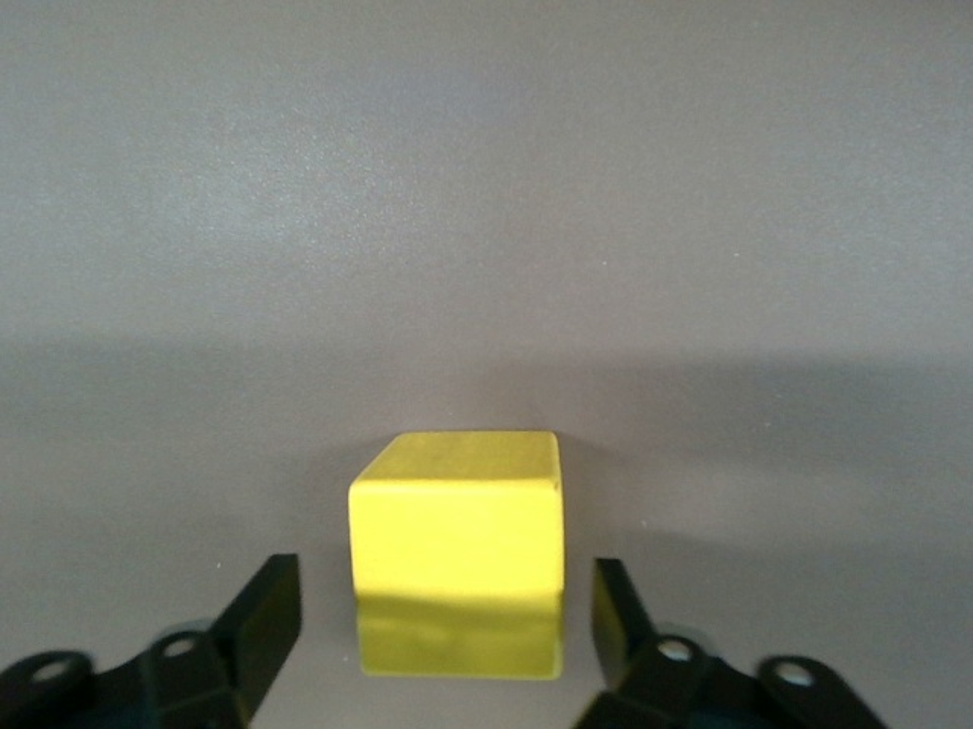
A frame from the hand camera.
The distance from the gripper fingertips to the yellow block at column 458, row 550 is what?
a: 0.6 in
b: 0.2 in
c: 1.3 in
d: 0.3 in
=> c
